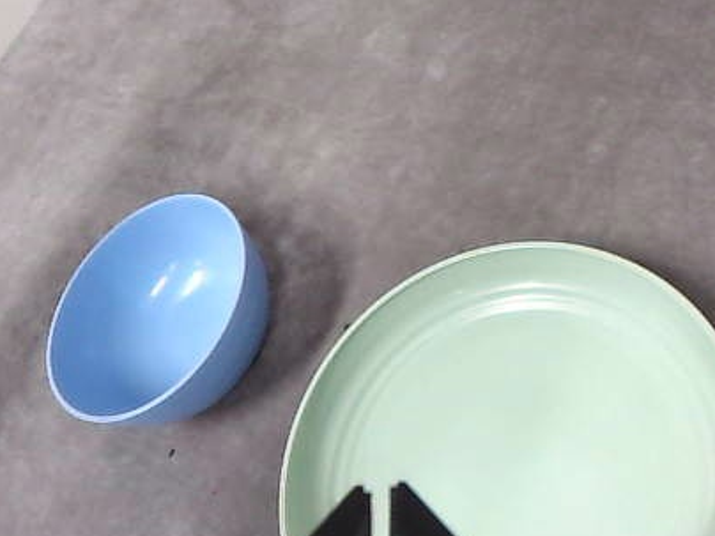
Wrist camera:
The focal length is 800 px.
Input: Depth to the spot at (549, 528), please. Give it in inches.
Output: 12.3 in
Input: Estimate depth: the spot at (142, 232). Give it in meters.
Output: 0.482 m
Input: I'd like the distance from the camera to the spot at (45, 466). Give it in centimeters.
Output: 49.0 cm
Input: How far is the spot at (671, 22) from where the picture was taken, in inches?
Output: 16.1 in
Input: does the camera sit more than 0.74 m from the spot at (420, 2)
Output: no
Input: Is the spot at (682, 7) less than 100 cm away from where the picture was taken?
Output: yes
